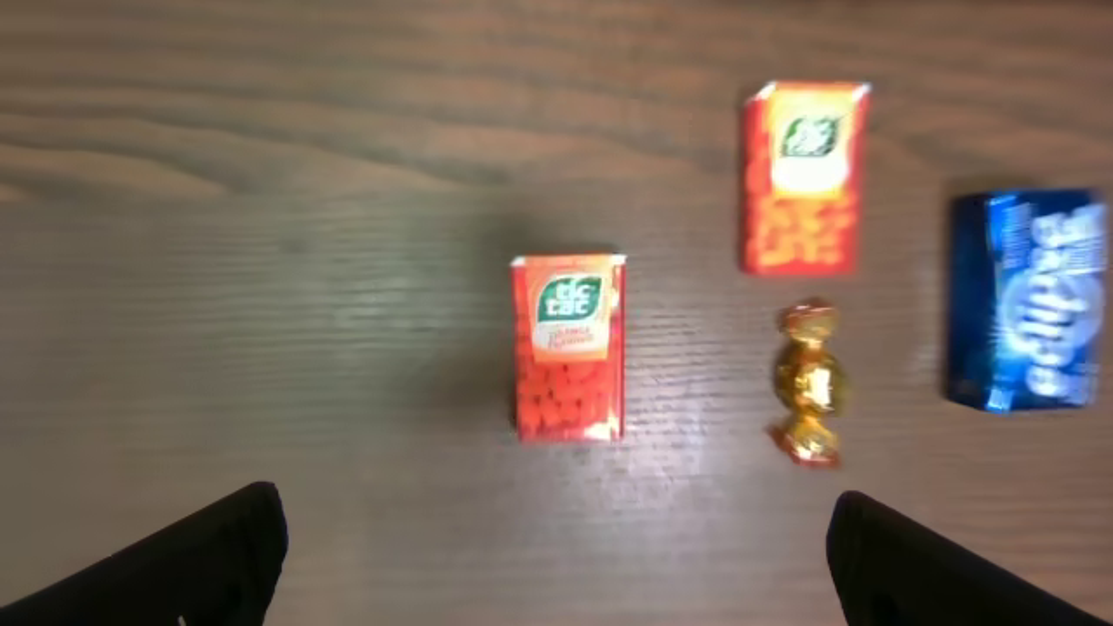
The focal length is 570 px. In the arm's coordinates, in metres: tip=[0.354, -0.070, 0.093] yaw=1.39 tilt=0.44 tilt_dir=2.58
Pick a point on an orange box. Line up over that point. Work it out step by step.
Orange box: at (569, 348)
Where the gripper would land: (514, 404)
Offset right in the image ≈ 0.019 m
Offset up in the image ≈ 0.020 m
Image right, in the arm's axes = (cos(yaw), sin(yaw)) = (cos(1.39), sin(1.39)) = (0.180, 0.984)
Image up, in the arm's axes = (-sin(yaw), cos(yaw)) = (-0.984, 0.180)
Move = offset right × image right + offset up × image up = 0.019 × (0.180, 0.984) + 0.020 × (-0.984, 0.180) = (-0.016, 0.022) m
Goal = tip + move = (0.354, -0.070) + (-0.016, 0.022) = (0.338, -0.048) m
Length of the move = √((-0.016)² + 0.022²) = 0.027 m
Lined up already (within 0.02 m)? 0.027 ≥ 0.02, so no
